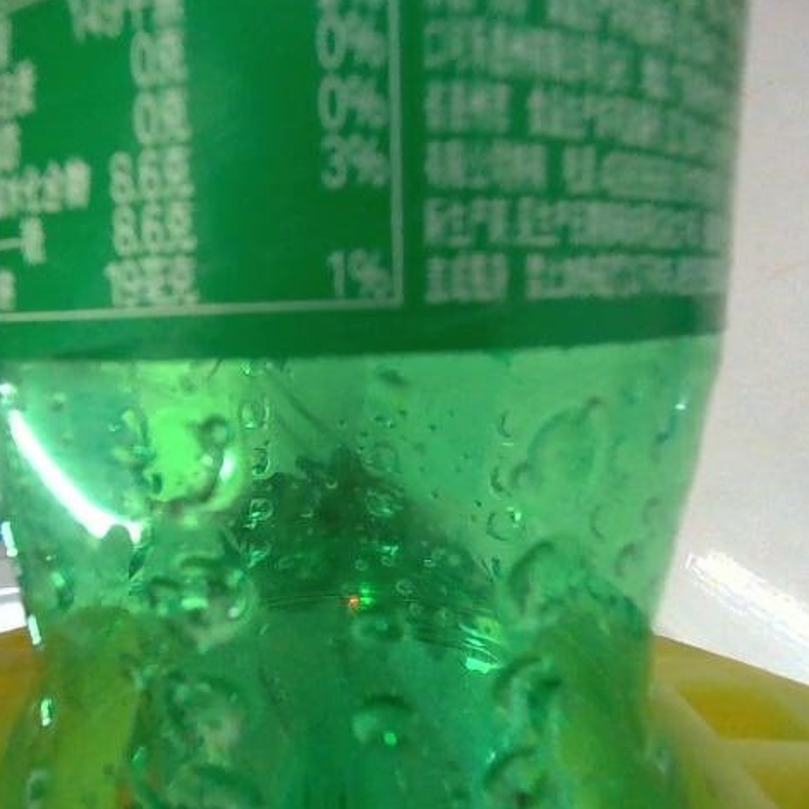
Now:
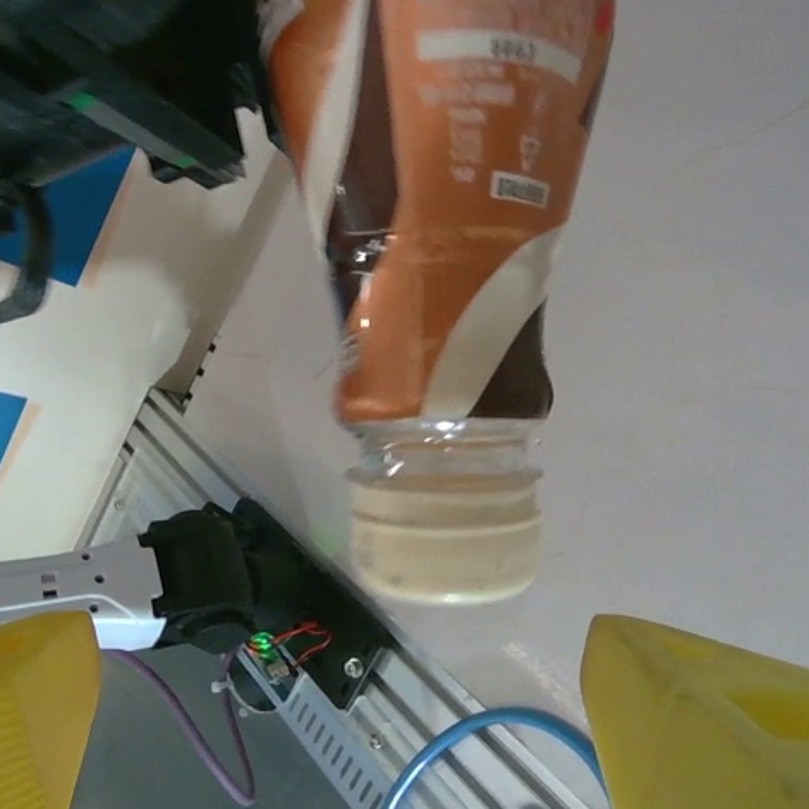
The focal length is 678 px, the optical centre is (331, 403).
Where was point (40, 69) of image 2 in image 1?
moved
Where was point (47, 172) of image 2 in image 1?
moved
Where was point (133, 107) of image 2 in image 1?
moved
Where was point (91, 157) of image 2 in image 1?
moved
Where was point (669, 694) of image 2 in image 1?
on the gripper
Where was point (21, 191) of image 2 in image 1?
moved
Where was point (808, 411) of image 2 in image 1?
out of view
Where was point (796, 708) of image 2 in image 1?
on the gripper
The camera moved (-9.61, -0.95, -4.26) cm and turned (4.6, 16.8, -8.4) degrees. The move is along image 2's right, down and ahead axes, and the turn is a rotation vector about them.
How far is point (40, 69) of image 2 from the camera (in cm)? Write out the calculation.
Match in image 1: it moved, so can't triangulate
Depth ≈ 10.6 cm
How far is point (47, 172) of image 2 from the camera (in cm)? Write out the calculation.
Match in image 1: it moved, so can't triangulate
Depth ≈ 14.5 cm
